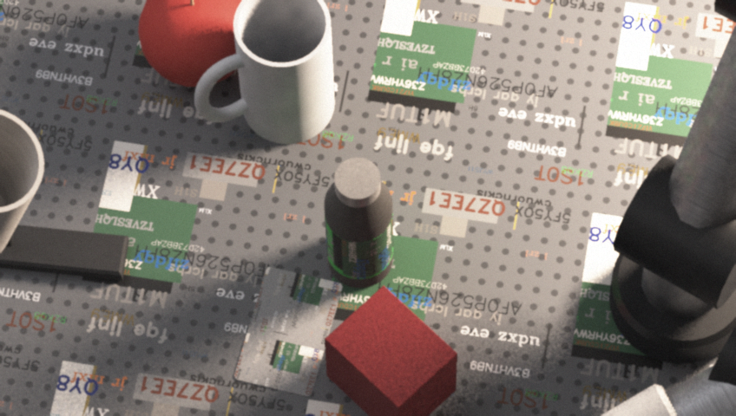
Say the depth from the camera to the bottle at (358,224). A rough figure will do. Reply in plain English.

The depth of the bottle at (358,224) is 195 centimeters.

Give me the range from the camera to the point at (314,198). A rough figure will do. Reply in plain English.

In camera coordinates, the point at (314,198) has a depth of 206 centimeters.

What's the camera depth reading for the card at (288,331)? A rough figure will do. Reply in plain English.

From the look of it, the card at (288,331) is 202 centimeters from the camera.

